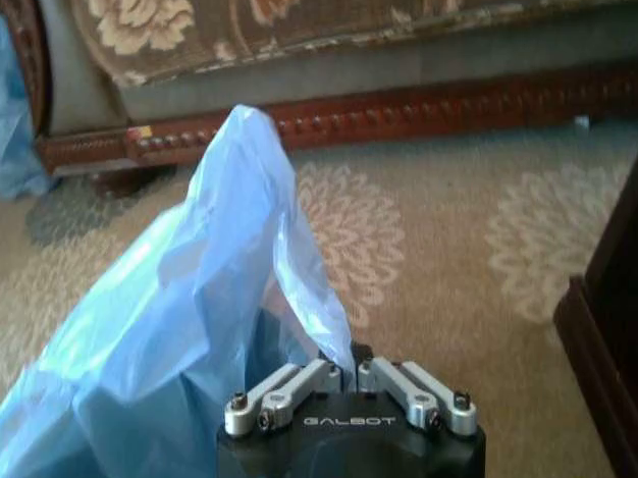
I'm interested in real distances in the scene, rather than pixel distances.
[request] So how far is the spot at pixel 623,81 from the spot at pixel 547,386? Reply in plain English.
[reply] It's about 526 mm.
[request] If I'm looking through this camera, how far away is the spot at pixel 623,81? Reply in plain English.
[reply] Estimated at 658 mm.
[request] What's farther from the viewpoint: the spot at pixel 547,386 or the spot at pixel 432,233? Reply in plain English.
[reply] The farther one is the spot at pixel 432,233.
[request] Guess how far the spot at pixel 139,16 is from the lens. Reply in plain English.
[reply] It's about 589 mm away.
